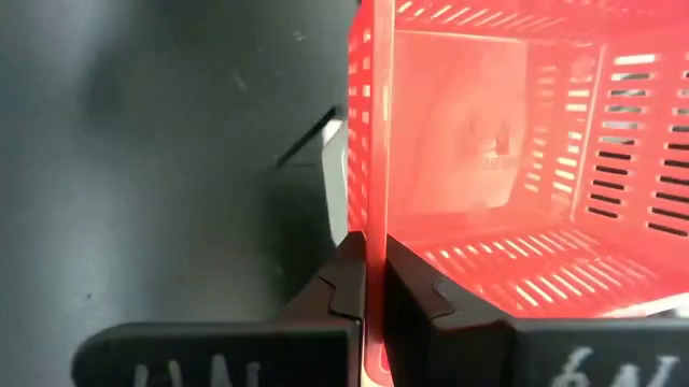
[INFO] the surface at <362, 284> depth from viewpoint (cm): 7.5
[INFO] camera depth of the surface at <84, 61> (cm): 42.5
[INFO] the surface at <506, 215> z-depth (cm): 24.7
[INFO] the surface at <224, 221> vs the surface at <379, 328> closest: surface at <379, 328>
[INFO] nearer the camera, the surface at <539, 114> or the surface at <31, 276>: surface at <539, 114>
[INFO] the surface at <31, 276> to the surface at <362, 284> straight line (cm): 43.1
